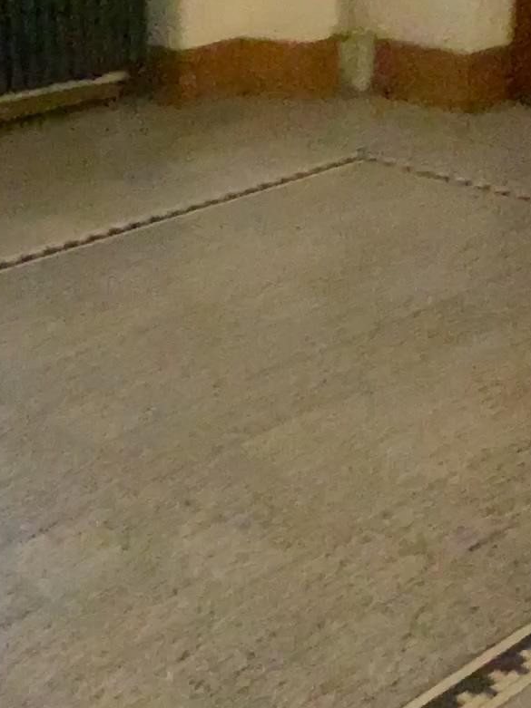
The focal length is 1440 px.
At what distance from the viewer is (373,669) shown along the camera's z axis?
237 cm

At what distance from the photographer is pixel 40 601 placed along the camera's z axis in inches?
99.8

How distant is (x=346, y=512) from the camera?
2831 millimetres

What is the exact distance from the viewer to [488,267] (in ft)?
13.3

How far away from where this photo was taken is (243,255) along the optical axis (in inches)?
163

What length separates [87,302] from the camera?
12.5 feet

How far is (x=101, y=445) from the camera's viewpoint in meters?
3.07
